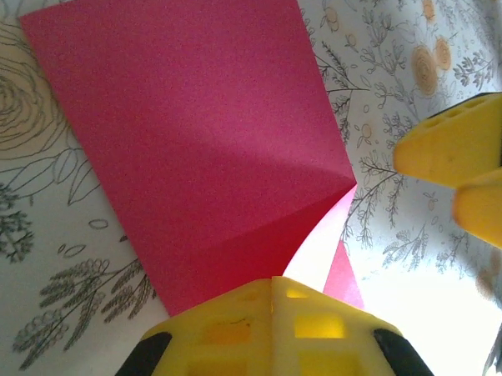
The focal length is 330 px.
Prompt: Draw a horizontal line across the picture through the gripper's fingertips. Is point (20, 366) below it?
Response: Yes.

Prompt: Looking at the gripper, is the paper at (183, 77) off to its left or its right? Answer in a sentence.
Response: The paper at (183, 77) lies to the gripper's left.

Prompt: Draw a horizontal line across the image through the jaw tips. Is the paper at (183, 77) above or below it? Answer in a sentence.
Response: In the image, the paper at (183, 77) is above the jaw tips.

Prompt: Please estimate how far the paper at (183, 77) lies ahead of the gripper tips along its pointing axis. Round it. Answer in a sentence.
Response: The forward distance from the fingertips along the approach axis to the paper at (183, 77) is 5 cm.

